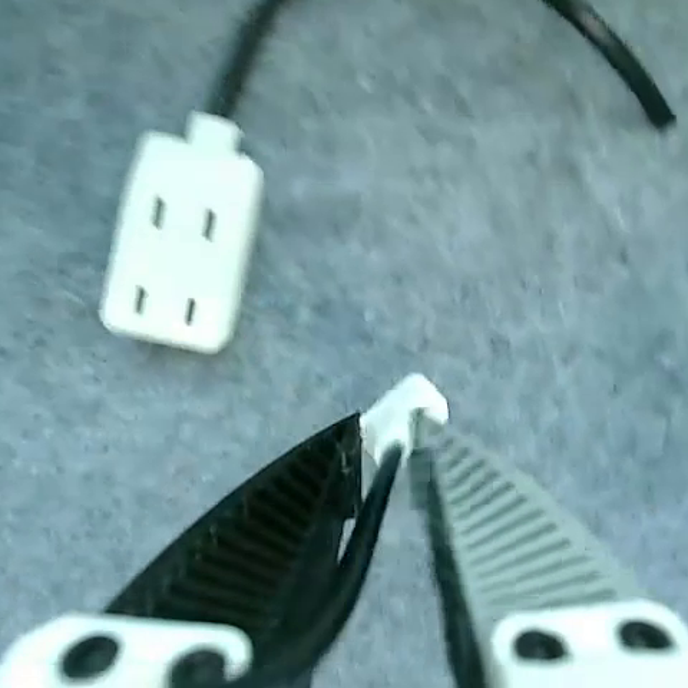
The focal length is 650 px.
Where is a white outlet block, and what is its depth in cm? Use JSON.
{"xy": [178, 235], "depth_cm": 15.4}
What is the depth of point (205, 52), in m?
0.16
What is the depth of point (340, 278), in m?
0.18
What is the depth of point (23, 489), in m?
0.19
